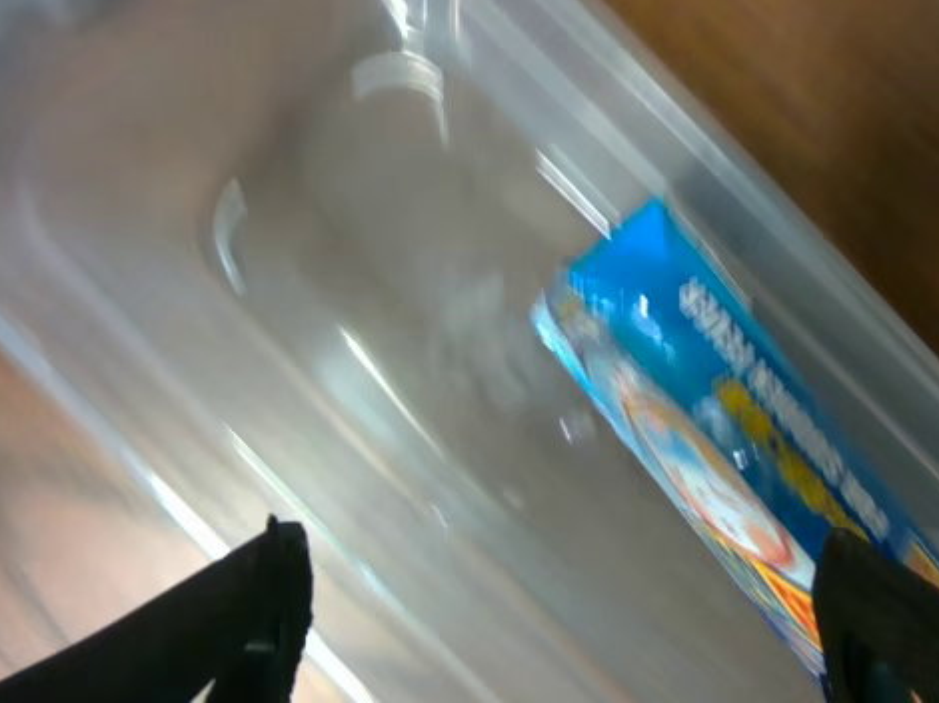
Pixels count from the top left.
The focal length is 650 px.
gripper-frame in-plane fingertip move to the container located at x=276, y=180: left 4 inches; up 1 inch
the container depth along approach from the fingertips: 6 inches
